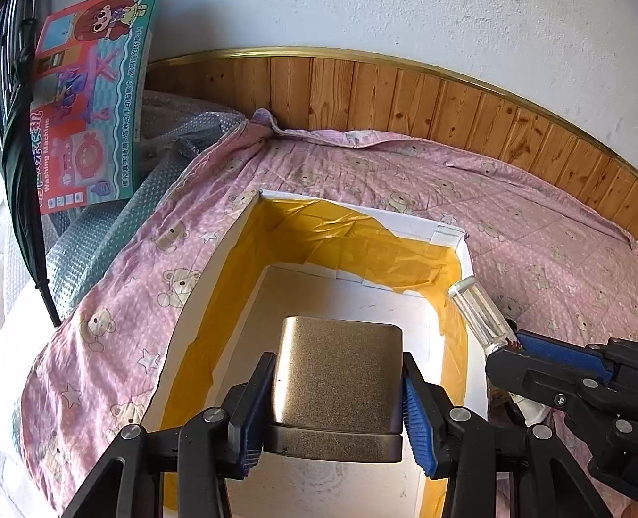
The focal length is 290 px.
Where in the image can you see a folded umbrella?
(20,120)

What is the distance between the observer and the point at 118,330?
0.938 ft

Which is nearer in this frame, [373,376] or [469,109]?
[373,376]

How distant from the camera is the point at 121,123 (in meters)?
0.418

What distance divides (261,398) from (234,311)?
231 mm

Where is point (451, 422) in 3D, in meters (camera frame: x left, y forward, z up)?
(-0.038, 0.067, -0.046)

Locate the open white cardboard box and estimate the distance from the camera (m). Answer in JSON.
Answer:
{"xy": [430, 229], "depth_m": 0.288}

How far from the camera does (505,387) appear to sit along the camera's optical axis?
9.3 centimetres

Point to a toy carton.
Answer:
(90, 102)

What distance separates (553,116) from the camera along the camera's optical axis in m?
0.439

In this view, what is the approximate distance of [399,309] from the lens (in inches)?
13.63

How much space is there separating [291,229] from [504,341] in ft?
0.856

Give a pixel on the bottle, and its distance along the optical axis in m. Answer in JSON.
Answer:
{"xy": [480, 313], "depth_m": 0.119}

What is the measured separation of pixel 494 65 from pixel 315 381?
67.0 centimetres

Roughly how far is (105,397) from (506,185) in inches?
33.19

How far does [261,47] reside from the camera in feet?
1.676

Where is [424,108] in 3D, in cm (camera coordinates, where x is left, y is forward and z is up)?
(-22.2, 54.0, 33.4)

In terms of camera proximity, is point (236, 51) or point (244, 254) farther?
point (236, 51)

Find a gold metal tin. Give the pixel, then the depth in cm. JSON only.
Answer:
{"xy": [336, 378], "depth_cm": 9.1}

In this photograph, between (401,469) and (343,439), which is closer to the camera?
(343,439)

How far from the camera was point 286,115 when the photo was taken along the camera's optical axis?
0.625 m

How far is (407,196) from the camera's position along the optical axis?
1.651ft
